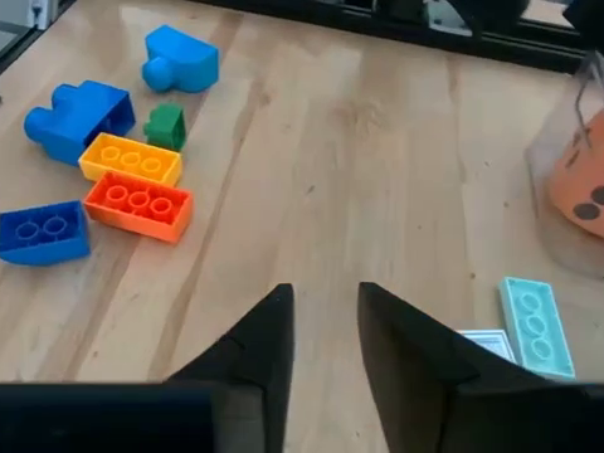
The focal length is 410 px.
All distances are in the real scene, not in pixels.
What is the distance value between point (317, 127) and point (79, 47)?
0.824ft

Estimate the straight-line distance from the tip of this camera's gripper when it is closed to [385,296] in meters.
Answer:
0.02

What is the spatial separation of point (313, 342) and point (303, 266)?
5.5cm

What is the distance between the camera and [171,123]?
30.2 centimetres

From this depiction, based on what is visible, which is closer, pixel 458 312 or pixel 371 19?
pixel 458 312

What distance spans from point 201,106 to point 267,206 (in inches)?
5.00

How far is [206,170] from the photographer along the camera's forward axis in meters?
0.32

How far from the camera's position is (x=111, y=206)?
0.27 meters

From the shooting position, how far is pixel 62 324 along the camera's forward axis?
0.23 meters

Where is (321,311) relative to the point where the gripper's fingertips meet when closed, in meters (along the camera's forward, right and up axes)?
(0.153, 0.006, -0.036)

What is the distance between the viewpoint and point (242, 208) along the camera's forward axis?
11.92 inches

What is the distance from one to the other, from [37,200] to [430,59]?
1.357 ft

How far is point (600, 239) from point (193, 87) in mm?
366

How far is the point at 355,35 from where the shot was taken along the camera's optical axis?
469mm

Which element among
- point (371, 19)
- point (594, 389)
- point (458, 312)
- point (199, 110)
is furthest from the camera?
point (371, 19)

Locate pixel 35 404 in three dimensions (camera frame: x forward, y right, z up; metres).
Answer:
(0.033, -0.023, -0.015)

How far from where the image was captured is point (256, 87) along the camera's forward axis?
38.9 centimetres

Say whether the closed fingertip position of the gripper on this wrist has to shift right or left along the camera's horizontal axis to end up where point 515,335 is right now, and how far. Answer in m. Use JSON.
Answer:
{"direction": "right", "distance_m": 0.129}

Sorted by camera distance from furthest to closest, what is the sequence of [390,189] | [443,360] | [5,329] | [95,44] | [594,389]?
[95,44]
[390,189]
[5,329]
[443,360]
[594,389]

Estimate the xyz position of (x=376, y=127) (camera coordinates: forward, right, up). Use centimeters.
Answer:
(37.7, 6.9, 9.1)

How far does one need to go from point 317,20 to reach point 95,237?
35.2cm

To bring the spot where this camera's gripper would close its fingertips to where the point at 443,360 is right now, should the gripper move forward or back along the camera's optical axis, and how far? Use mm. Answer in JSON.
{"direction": "back", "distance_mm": 45}

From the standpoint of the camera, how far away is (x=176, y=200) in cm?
27.5

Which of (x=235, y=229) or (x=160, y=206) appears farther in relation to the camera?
(x=235, y=229)

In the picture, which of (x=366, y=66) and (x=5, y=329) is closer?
(x=5, y=329)

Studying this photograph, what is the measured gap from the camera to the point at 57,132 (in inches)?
11.01

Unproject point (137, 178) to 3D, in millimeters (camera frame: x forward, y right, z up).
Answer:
(275, -114, 33)
